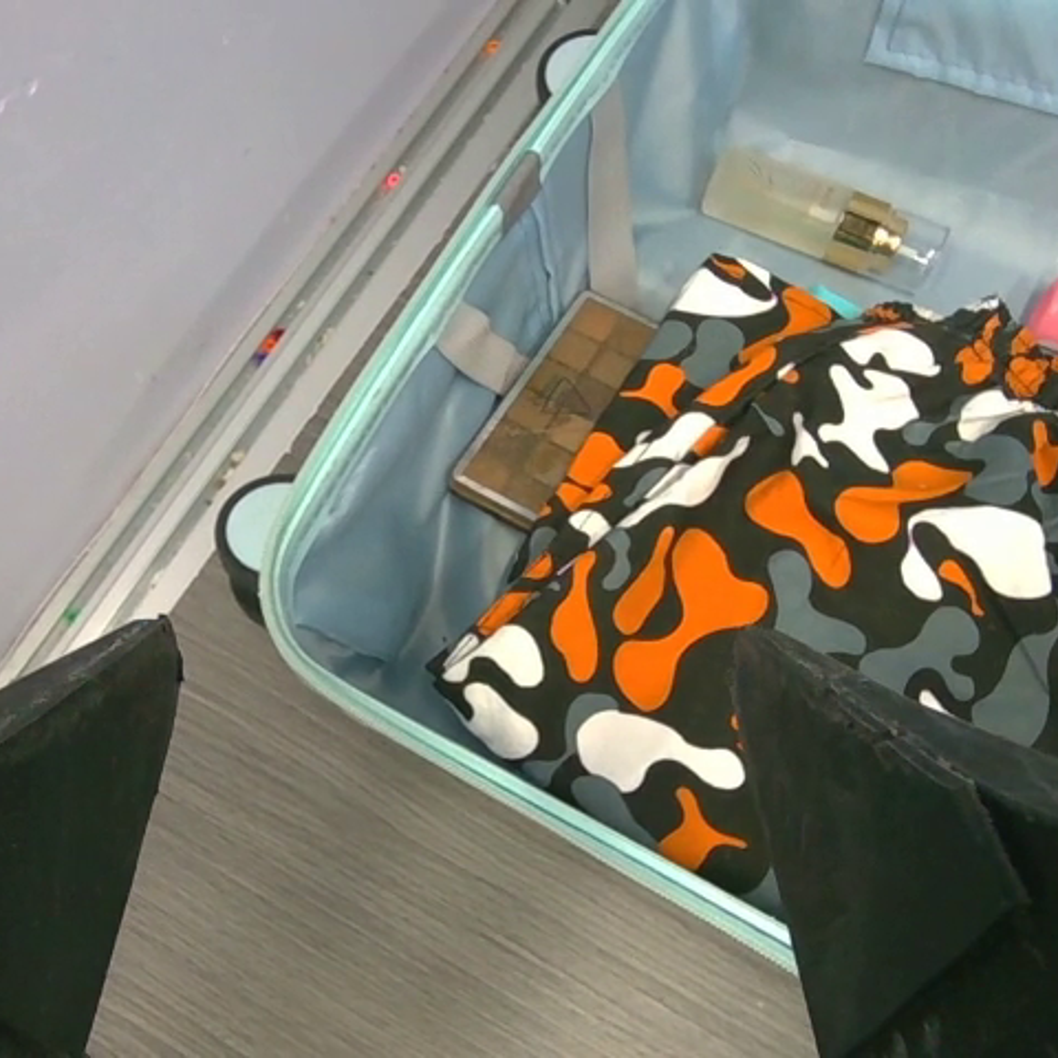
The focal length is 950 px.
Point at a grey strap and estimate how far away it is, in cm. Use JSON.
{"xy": [609, 166], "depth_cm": 43.3}
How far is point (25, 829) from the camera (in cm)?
10.0
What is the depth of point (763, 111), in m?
0.51
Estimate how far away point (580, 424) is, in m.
0.43
